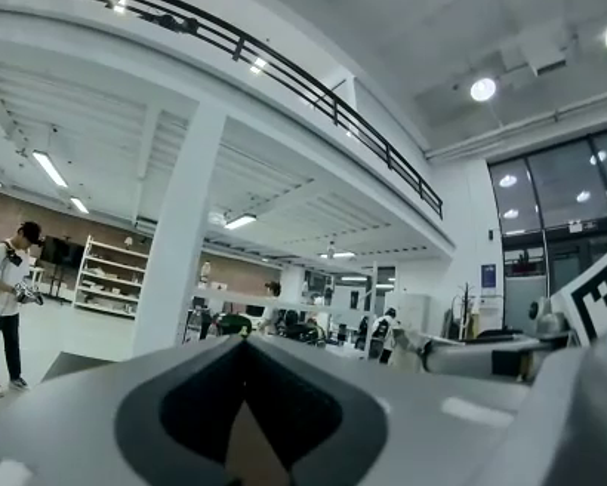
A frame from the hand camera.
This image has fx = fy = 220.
Compared with point (175,76), point (307,42) is farther from the lens by 1.91 meters.
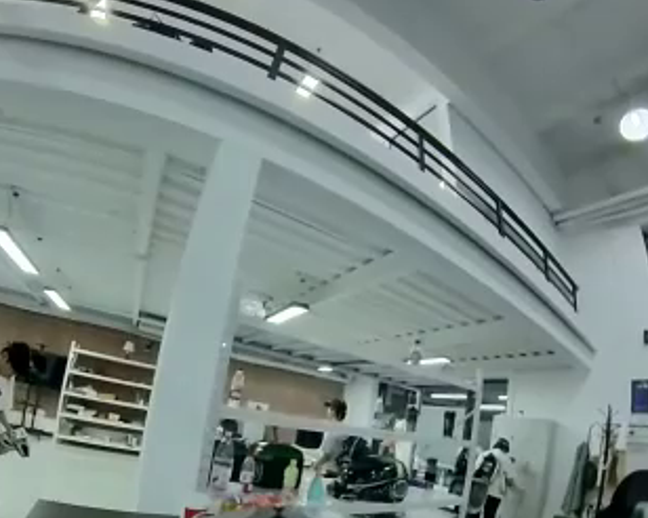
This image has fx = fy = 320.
Compared with point (259,238), point (535,356) is farther from the lens by 1.73 meters.
